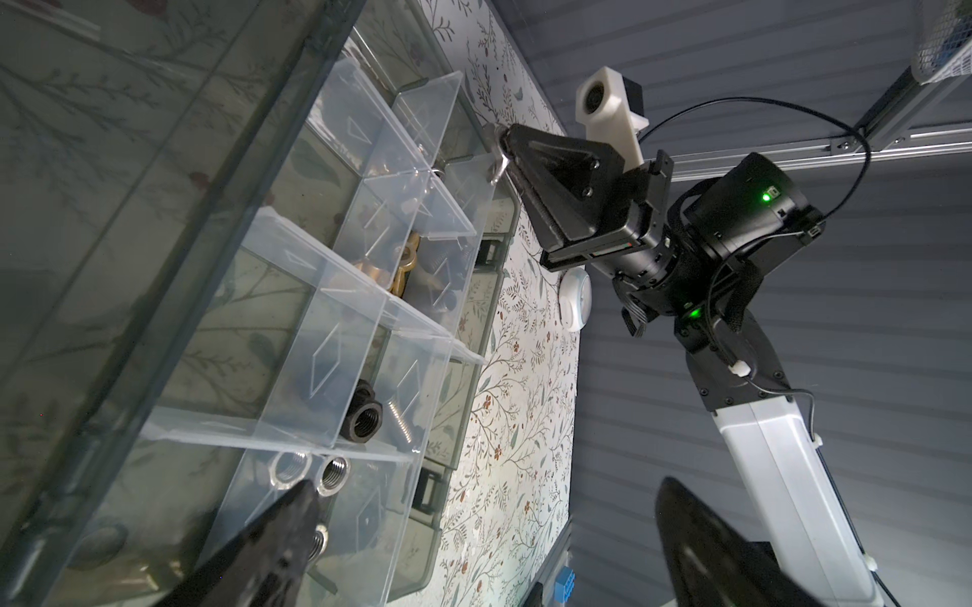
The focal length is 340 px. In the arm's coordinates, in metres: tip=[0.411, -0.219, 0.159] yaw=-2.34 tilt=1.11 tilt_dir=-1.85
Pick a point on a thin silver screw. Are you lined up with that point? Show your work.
Thin silver screw: pixel (398, 421)
Where the gripper would land if lowered vertically: (293, 437)
Gap right in the image ≈ 0.078 m
Gap up in the image ≈ -0.022 m (measured parallel to the ground, though from here the point appears above the landing spot)
Image right, in the arm's axes = (cos(yaw), sin(yaw)) = (cos(-2.34), sin(-2.34)) = (-0.696, -0.718)
Image up, in the arm's axes = (-sin(yaw), cos(yaw)) = (0.718, -0.696)
Move = gap right × image right + gap up × image up = 0.078 × (-0.696, -0.718) + (-0.022) × (0.718, -0.696) = (-0.070, -0.041) m
Target = tip + move = (0.411, -0.219) + (-0.070, -0.041) = (0.341, -0.260) m
Distance to move = √((-0.070)² + (-0.041)²) = 0.081 m
Lined up (within 0.02 m)? 0.081 ≥ 0.02, so no
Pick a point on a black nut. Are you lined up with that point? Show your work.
Black nut: pixel (363, 418)
Where the gripper would land if lowered vertically: (293, 437)
Gap right in the image ≈ 0.065 m
Gap up in the image ≈ -0.018 m (measured parallel to the ground, though from here the point appears above the landing spot)
Image right, in the arm's axes = (cos(yaw), sin(yaw)) = (cos(-2.34), sin(-2.34)) = (-0.696, -0.718)
Image up, in the arm's axes = (-sin(yaw), cos(yaw)) = (0.718, -0.696)
Move = gap right × image right + gap up × image up = 0.065 × (-0.696, -0.718) + (-0.018) × (0.718, -0.696) = (-0.058, -0.034) m
Target = tip + move = (0.411, -0.219) + (-0.058, -0.034) = (0.353, -0.253) m
Distance to move = √((-0.058)² + (-0.034)²) = 0.067 m
Lined up (within 0.02 m)? 0.067 ≥ 0.02, so no
